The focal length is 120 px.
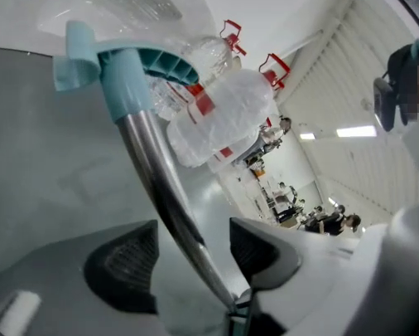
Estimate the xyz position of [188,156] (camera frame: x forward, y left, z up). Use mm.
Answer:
(482, 79, 45)

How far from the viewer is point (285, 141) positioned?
16.875 ft

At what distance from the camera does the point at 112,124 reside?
296 millimetres

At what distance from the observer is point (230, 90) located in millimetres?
379

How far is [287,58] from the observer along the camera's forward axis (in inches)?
71.15

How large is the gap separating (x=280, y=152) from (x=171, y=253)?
604.7cm

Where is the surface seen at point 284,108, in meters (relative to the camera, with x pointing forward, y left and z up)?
(4.803, -3.351, 2.545)

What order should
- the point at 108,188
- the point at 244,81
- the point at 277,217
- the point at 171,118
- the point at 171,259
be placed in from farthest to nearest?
the point at 277,217
the point at 171,118
the point at 244,81
the point at 171,259
the point at 108,188

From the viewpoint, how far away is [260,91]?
37.9 cm

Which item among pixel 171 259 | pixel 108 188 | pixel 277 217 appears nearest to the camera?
pixel 108 188

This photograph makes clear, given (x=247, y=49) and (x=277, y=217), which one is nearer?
(x=247, y=49)

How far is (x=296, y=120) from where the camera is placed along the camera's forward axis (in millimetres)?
4396

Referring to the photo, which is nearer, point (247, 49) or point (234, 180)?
point (247, 49)

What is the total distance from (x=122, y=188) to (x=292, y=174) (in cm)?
642.5

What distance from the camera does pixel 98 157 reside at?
0.225m

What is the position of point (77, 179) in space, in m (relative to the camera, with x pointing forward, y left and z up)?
(0.166, 0.255, -0.028)

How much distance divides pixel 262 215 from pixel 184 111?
3175 mm

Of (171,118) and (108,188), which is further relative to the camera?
(171,118)

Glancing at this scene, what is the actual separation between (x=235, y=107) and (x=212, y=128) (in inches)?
4.29

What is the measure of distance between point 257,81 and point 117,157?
50.8 cm

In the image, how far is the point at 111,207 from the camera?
8.19 inches

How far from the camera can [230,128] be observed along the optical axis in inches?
17.00

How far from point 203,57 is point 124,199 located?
0.558 metres
